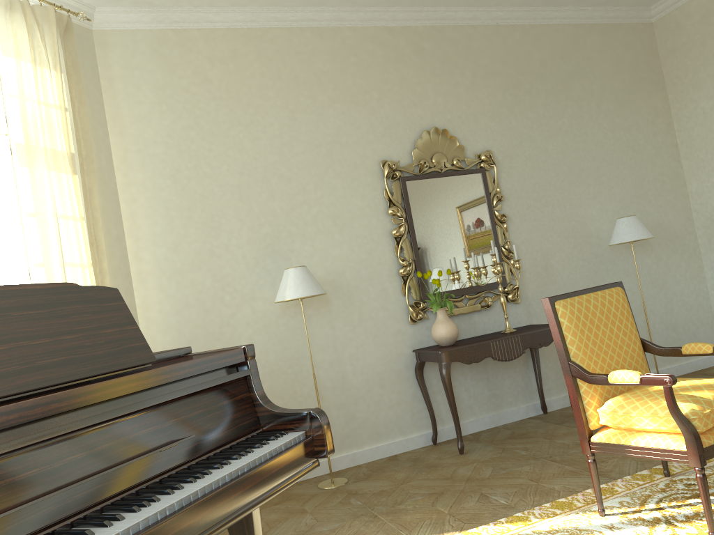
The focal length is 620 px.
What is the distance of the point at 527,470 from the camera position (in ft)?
12.8

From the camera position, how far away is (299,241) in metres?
4.79

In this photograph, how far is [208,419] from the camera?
1.91 m

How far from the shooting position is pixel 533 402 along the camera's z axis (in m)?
5.33

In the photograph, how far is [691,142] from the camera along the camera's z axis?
608 centimetres

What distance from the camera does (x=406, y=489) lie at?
394 centimetres

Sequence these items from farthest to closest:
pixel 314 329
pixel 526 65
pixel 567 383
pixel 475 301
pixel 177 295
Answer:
pixel 526 65, pixel 475 301, pixel 314 329, pixel 177 295, pixel 567 383

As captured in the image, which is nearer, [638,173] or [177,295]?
[177,295]

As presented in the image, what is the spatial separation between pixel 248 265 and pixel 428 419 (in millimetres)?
1899

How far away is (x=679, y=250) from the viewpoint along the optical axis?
6.07m

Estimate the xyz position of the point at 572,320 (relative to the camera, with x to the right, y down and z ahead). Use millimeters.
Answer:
(1072, 262, 3072)

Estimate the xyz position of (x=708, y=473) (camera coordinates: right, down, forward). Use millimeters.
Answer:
(1869, 1097, 3292)

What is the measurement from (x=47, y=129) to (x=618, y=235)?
14.8 feet

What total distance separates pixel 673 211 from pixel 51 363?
19.8 ft

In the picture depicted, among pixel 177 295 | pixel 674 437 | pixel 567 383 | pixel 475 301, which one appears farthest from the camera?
pixel 475 301

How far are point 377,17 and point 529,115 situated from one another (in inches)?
64.7

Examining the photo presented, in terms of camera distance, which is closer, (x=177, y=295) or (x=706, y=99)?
(x=177, y=295)

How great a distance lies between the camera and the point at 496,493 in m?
3.58

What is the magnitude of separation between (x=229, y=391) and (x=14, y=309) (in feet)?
2.35

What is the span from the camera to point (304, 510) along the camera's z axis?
388cm

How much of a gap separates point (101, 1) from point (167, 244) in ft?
5.73

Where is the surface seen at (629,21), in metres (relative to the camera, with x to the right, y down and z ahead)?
(2.72, -2.45, 6.17)
